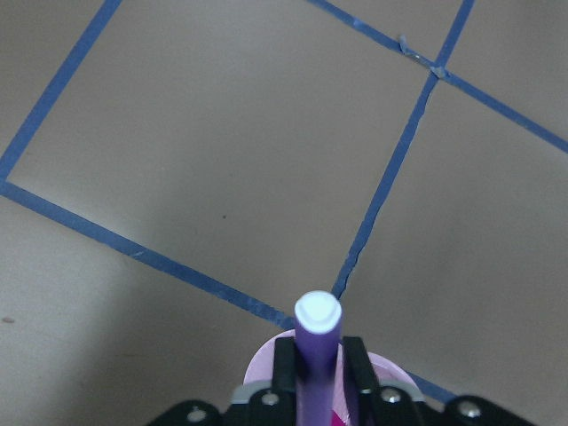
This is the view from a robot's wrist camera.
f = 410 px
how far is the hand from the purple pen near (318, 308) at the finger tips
38 mm.
